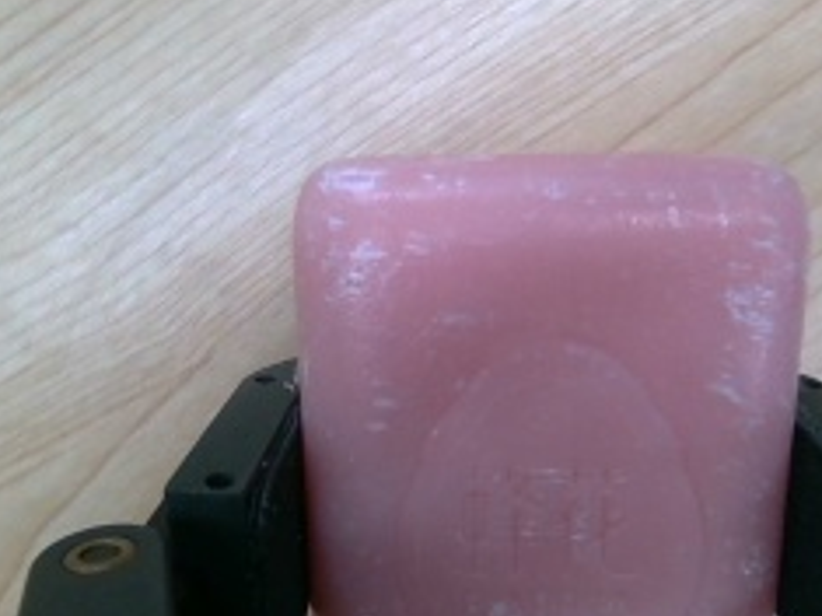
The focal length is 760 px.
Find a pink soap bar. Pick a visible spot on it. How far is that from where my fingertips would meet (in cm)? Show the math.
Where the fingertips would meet: pixel (516, 456), depth ≈ 11.4 cm
Pink soap bar: pixel (550, 299), depth ≈ 7.3 cm
Forward = object depth - fingertip depth = 7.3 - 11.4 = -4.1 cm
Right of the fingertips ≈ 0.0 cm
Down from the fingertips ≈ -1.8 cm
Total distance = sqrt(forward^2 + right^2 + down^2) = sqrt((-4.1)^2 + 0.0^2 + (-1.8)^2) = 4.5 cm
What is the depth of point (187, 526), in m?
0.071
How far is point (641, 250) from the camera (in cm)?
7.2
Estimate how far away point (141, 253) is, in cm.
11.1
